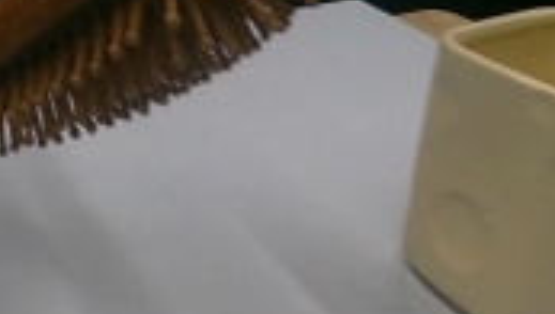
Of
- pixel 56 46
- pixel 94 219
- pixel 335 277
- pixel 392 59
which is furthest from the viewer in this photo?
pixel 392 59

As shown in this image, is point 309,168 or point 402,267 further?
point 309,168

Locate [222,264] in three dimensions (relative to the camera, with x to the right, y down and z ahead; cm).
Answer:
(-2.6, 5.1, 32.3)

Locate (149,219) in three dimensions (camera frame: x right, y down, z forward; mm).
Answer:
(-66, 32, 351)

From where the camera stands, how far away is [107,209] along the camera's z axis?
35.6 cm

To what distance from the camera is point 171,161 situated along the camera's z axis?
1.318 ft

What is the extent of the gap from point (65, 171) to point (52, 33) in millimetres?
231

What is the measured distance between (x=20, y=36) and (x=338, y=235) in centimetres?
21.5

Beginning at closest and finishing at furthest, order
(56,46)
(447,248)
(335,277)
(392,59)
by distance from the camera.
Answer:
1. (56,46)
2. (447,248)
3. (335,277)
4. (392,59)

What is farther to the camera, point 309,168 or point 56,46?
point 309,168

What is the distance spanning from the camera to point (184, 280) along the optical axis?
311 millimetres

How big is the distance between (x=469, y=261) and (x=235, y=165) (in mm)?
161

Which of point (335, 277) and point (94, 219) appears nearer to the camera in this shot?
point (335, 277)

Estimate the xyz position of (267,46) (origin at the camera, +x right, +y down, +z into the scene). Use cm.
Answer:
(-0.9, -8.5, 55.9)

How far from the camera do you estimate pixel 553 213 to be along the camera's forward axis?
250mm

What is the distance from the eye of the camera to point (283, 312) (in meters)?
0.297

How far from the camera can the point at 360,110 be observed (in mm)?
470

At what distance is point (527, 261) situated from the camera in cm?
26.1

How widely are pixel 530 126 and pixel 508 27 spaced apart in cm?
6.7

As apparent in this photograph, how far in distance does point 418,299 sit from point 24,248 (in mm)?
186

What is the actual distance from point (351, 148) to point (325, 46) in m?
0.160

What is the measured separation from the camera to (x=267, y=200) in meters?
0.372

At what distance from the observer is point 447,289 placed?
300mm
